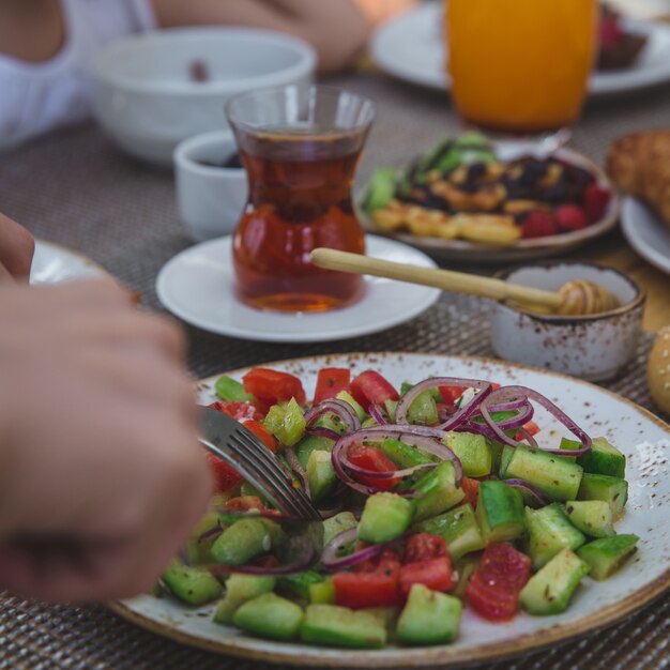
**Question:** I need the length of the tulip-shaped tea glass at x=297, y=195. Use inches. Tell me briefly.
**Answer:** Roughly 3.9in.

**Question:** Now determine: the tulip-shaped tea glass at x=297, y=195 or the silver fork, which is farther from the camera? Tell me briefly.
**Answer:** The tulip-shaped tea glass is the farther one.

**Question:** What depth would a depth sensor at the camera report for the wooden honey dipper? Use inches. Tell me briefly.
**Answer:** Its depth is about 26.0in.

**Question:** wondering how long the plate of waffle at x=490, y=201 is
Use inches. Tell me briefly.
**Answer:** Around 5.1in long.

**Question:** What is the true length of the white ceramic bowl at x=170, y=91, not its size in pixels? Use inches. Tell me briefly.
**Answer:** I'd say 5.1in.

